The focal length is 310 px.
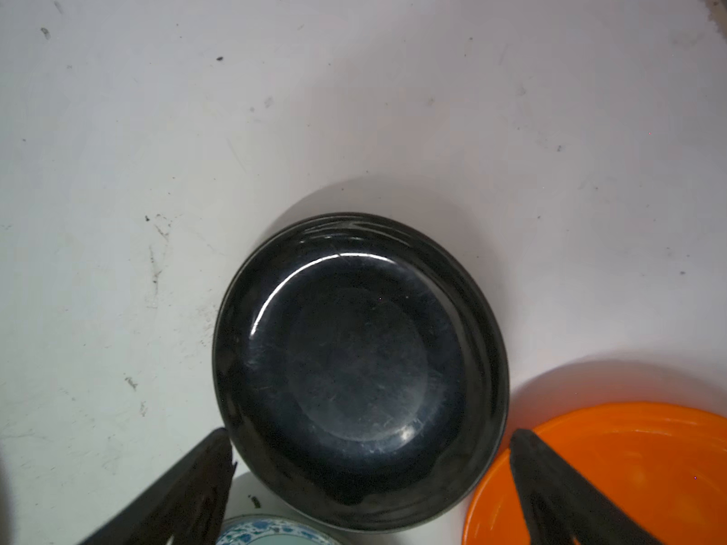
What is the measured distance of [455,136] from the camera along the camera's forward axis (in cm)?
14.8

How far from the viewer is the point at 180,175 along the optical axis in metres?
0.183

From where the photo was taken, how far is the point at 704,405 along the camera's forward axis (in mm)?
134

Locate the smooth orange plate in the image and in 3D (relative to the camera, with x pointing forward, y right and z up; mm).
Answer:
(634, 472), at (136, 121, -84)

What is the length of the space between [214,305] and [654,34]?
0.814ft

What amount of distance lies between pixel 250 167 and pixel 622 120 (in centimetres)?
18.1

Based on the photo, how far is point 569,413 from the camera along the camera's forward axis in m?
0.135

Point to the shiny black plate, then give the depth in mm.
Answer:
[351,358], 167 mm

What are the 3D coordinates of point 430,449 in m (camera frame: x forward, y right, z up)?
(0.157, 0.034, -0.084)

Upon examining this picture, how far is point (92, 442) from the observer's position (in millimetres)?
215

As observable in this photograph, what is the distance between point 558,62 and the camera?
136mm

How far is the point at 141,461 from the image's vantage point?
207 millimetres

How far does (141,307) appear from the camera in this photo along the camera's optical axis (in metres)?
0.197

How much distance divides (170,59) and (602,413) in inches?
11.03

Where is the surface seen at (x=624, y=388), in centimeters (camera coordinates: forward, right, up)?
(14.0, 12.0, -5.0)

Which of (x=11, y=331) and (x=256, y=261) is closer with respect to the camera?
(x=256, y=261)

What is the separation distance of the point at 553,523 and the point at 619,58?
167 mm

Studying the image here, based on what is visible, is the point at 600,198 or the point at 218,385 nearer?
the point at 600,198

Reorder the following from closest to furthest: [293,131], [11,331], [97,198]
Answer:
1. [293,131]
2. [97,198]
3. [11,331]
